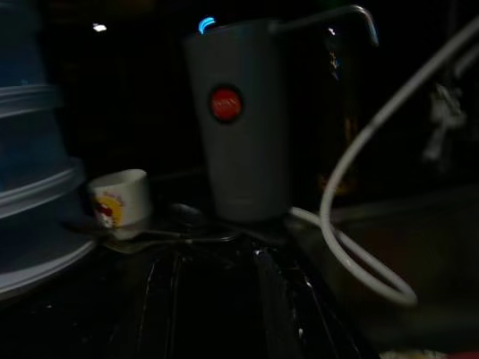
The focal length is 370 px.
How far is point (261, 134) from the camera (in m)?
0.43
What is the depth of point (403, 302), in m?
0.35
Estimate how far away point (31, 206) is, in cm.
39.7
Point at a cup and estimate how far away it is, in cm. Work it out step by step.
Location: (119, 194)
Endpoints: (95, 212), (150, 198)
Apparent span = sqrt((150 - 95)**2 + (212 - 198)**2) = 57 px
Physical span ~ 7.6 cm
Distance = focal length * physical span / apparent span = 370 * 7.6 / 57 = 49.3 cm
